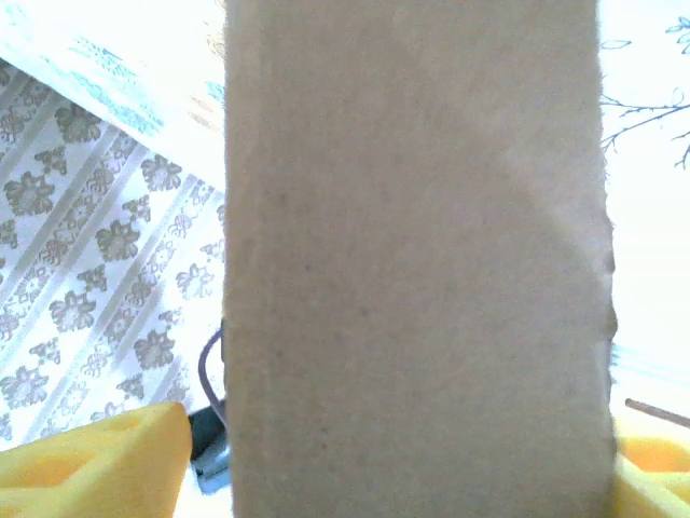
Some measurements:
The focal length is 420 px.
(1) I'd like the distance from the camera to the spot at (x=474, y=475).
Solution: Estimated at 6.1 centimetres.
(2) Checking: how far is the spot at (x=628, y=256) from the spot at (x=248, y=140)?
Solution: I get 17.4 centimetres.
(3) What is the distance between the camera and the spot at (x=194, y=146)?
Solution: Depth: 43.5 centimetres.
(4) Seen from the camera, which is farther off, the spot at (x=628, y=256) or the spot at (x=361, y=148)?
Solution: Looks like the spot at (x=628, y=256).
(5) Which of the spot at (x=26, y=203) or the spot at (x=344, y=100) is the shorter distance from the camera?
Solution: The spot at (x=344, y=100) is closer.
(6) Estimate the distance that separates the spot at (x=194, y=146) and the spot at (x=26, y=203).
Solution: I'd say 40.4 centimetres.
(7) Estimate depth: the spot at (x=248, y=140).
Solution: Close to 5.4 centimetres.
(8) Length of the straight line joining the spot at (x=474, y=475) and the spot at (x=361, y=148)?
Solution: Roughly 4.9 centimetres.
